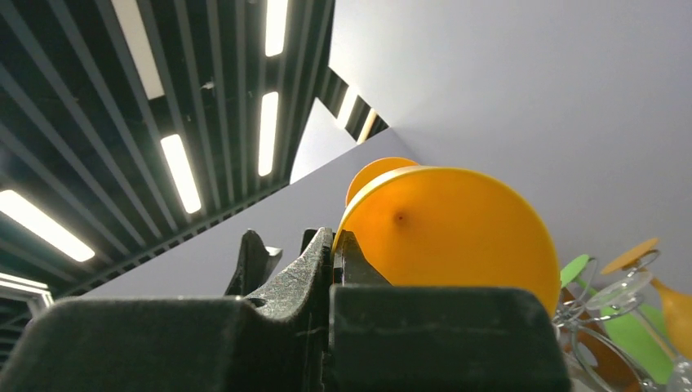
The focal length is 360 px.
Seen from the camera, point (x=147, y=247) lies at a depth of 332.0 cm.
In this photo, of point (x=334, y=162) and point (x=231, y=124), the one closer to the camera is point (x=334, y=162).
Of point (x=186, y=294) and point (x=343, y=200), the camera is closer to point (x=186, y=294).
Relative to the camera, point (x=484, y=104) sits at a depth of 79.6 cm.
